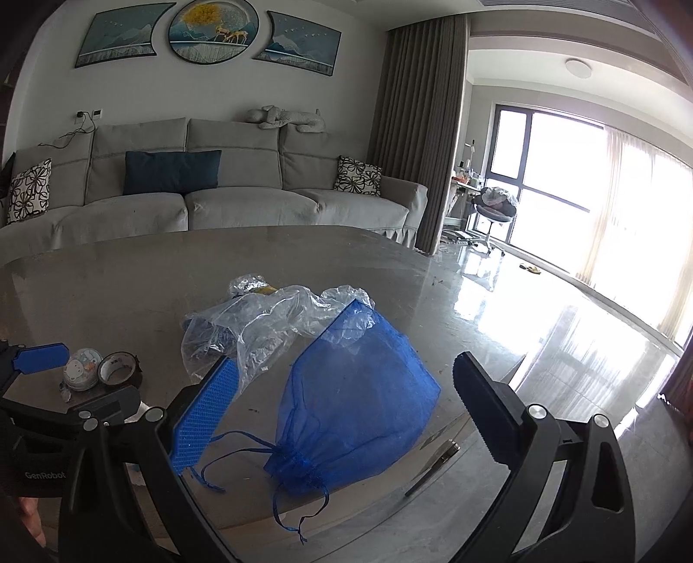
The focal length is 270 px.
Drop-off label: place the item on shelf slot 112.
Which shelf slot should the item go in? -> Slot 112
Point column 303, row 305 or point column 438, row 238: which one is farther away from the camera? Answer in a sentence. -> In terms of distance to the camera, between point column 303, row 305 and point column 438, row 238 the larger belongs to point column 438, row 238.
Identify whichever of point column 365, row 77 and point column 179, row 201 lies farther from the camera. Answer in a sentence. -> Of point column 365, row 77 and point column 179, row 201, the more distant from the viewpoint is point column 365, row 77.
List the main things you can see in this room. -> Sofa, cushions, table, bags, tape rolls, curtains, desk chair, wall art
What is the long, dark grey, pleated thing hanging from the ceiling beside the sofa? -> A curtain
How far does point column 560, row 300 lie from the point of view of this shot? (in feet) A rough figure will do. Answer in a sentence. -> The camera sees point column 560, row 300 at a depth of 6 feet.
What's the camera's distance to the grey sofa @ column 216, row 203? (in feet) A rough figure will do. Answer in a sentence. -> In this image, the depth of the grey sofa @ column 216, row 203 is roughly 4 feet.
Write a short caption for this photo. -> Gripper reaching over a living room table
